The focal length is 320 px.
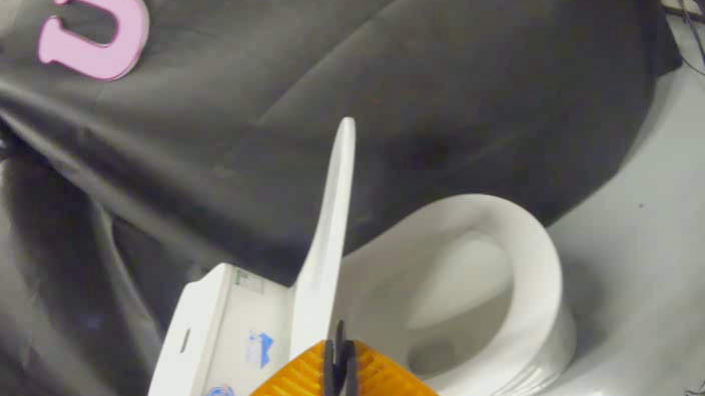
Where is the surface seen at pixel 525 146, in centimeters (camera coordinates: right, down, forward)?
(32.8, -11.3, 54.4)

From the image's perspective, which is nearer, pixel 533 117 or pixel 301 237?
pixel 533 117

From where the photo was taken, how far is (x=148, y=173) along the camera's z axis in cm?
59.1

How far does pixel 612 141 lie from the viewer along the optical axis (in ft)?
1.672

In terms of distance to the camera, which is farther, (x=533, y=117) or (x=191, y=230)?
(x=191, y=230)

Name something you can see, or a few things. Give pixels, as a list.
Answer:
- toilet lid (326, 234)
- tank (216, 339)
- pale floor (657, 274)
- open bowl (487, 284)

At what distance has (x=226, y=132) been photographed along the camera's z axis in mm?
554

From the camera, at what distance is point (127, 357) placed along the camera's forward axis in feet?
1.435

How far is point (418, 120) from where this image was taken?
52.5cm

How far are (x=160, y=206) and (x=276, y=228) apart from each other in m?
0.270

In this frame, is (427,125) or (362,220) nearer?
(427,125)

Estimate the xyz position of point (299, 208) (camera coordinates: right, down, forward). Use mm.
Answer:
(-110, 25, 673)

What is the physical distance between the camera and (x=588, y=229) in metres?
0.508

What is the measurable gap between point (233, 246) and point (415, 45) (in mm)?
578

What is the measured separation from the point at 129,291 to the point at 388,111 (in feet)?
2.104

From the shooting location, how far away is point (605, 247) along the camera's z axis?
44.9 cm

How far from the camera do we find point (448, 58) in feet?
1.456

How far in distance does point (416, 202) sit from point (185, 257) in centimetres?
51.3
